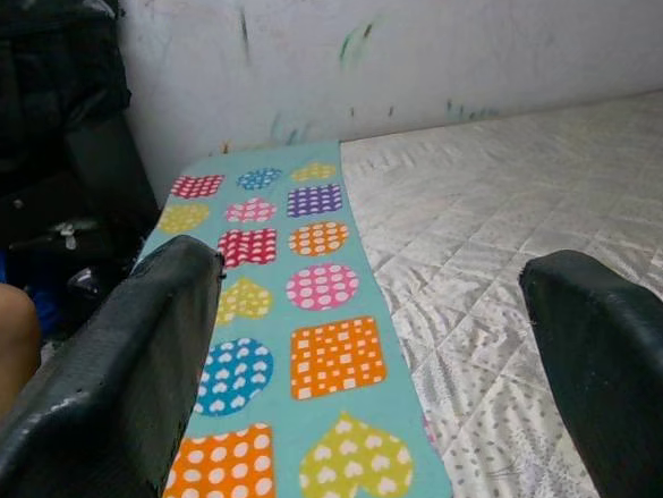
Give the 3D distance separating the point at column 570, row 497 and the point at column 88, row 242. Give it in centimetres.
114.2
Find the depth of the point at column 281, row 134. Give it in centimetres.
143.2
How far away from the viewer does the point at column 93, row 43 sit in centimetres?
102.0
